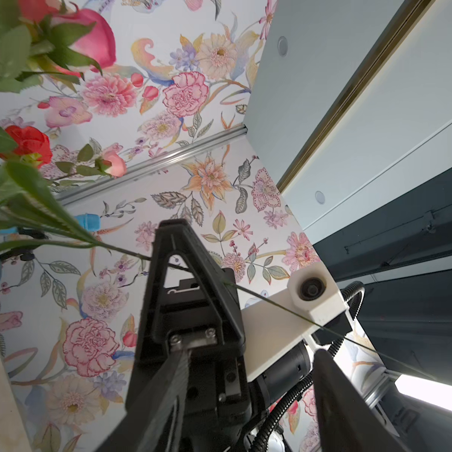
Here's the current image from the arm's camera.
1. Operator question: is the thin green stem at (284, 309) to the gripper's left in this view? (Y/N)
N
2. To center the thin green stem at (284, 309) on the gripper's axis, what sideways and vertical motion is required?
You'd move 2.4 centimeters right and 4.6 centimeters down.
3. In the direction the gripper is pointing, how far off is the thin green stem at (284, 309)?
Around 7.2 centimeters forward.
